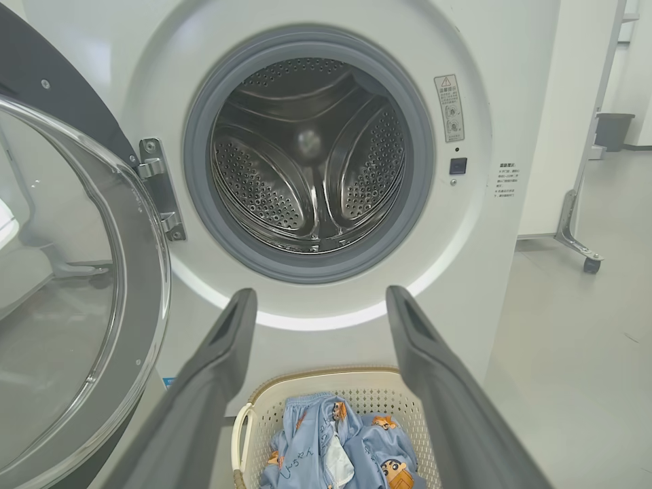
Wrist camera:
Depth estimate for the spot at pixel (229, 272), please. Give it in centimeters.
Estimated at 48.1 centimeters.
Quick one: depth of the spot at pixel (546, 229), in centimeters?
118.2 centimeters from the camera.
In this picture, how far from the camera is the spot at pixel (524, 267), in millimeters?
It's 1132 millimeters away.
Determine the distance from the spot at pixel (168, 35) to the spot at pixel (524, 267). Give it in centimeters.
About 119.2 centimeters apart.
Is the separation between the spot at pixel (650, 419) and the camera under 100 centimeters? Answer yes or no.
yes
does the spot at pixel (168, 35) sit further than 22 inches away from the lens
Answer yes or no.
no
